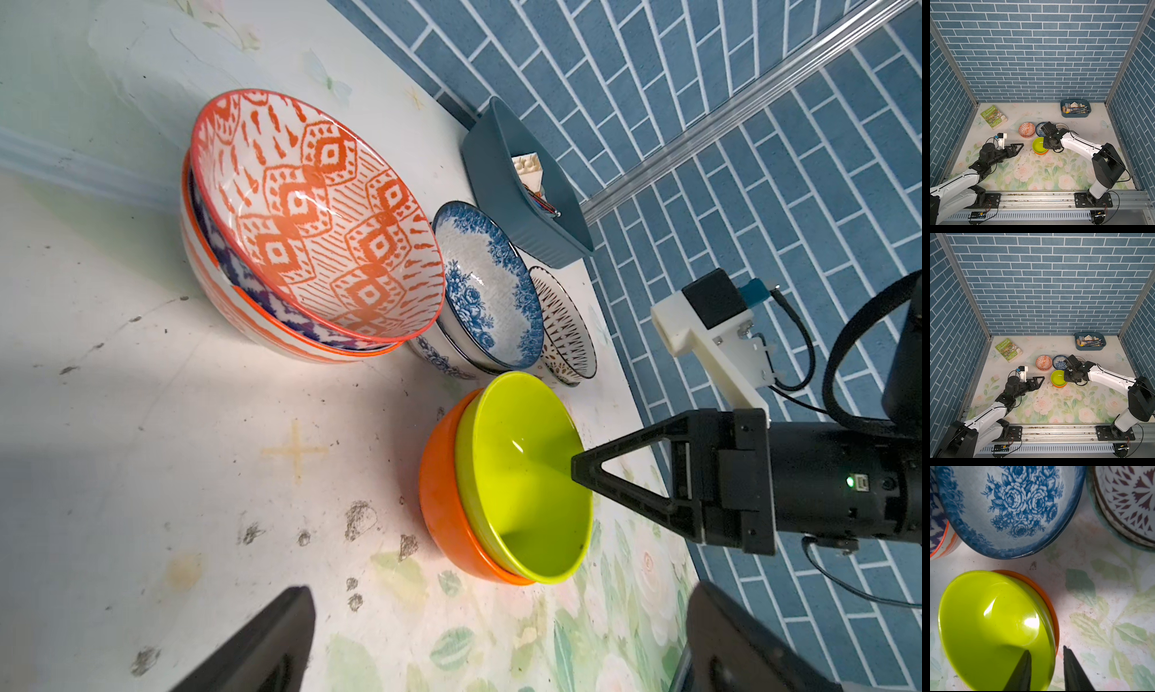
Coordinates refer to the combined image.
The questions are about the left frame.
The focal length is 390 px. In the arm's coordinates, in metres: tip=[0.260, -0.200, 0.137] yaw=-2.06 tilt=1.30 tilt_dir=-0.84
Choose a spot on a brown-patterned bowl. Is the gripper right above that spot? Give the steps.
Brown-patterned bowl: pixel (565, 327)
Going straight down, the gripper lands at: (257, 631)
Error right in the image ~ 0.194 m
Error up in the image ~ 0.266 m
Image right, in the arm's axes = (cos(yaw), sin(yaw)) = (cos(-2.06), sin(-2.06)) = (-0.470, -0.883)
Image up, in the arm's axes = (-sin(yaw), cos(yaw)) = (0.883, -0.470)
Move = error right * image right + error up * image up = 0.194 * (-0.470, -0.883) + 0.266 * (0.883, -0.470) = (0.144, -0.296) m
Goal = tip + move = (0.260, -0.200) + (0.144, -0.296) = (0.404, -0.496) m
Length of the move = sqrt(0.144**2 + (-0.296)**2) = 0.329 m
Lined up (within 0.02 m)? 0.329 >= 0.02, so no
